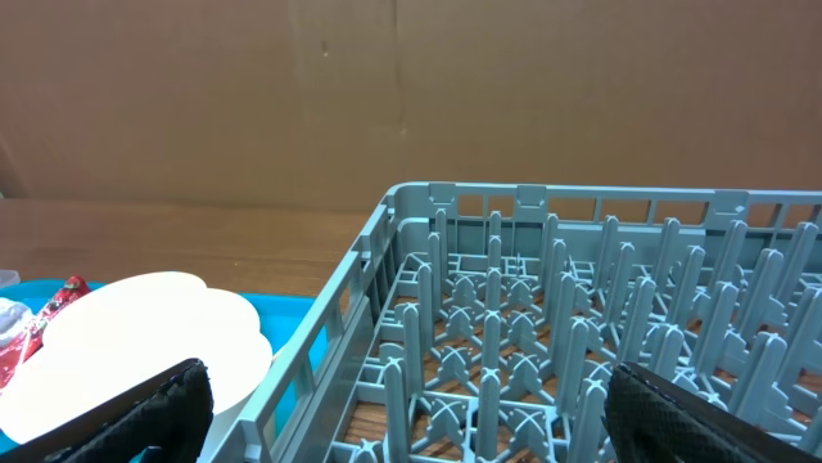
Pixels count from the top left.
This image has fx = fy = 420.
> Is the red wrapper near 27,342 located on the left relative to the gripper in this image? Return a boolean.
True
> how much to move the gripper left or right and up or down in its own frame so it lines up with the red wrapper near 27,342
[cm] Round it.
33 cm to the left / 17 cm down
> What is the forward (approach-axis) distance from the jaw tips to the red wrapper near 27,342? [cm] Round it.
21 cm
